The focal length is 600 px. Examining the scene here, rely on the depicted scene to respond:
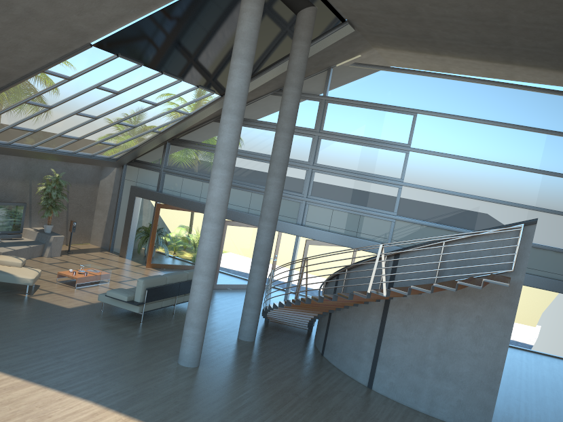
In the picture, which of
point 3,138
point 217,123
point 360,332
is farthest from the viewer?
point 217,123

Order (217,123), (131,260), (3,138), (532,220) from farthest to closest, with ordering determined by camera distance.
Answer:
(131,260) → (217,123) → (3,138) → (532,220)

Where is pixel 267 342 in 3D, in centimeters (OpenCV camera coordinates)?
(-29, 279, 1266)

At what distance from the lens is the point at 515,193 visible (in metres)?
14.7

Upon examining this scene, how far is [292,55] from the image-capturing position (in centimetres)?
1215

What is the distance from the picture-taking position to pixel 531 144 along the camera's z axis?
14590 mm

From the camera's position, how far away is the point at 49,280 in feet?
47.6

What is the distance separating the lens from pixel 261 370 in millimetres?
10896

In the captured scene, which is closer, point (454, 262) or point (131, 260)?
point (454, 262)

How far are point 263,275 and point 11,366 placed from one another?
5100 millimetres

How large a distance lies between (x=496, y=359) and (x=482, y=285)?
6.01ft

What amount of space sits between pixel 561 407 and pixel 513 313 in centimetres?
383

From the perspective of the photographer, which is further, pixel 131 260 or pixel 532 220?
pixel 131 260

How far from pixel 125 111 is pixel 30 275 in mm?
4587

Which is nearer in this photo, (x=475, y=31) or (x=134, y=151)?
(x=475, y=31)

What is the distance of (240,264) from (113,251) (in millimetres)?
4898

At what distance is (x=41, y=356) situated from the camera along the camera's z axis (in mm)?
9637

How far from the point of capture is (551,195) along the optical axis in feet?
47.6

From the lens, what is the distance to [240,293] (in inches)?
668

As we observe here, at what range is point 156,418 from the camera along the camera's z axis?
8.16 meters

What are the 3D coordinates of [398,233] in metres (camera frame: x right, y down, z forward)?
(3.00, 0.59, 15.43)

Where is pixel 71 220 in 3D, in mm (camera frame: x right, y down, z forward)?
(-6680, 295, 19263)

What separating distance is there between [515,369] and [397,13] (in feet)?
28.4
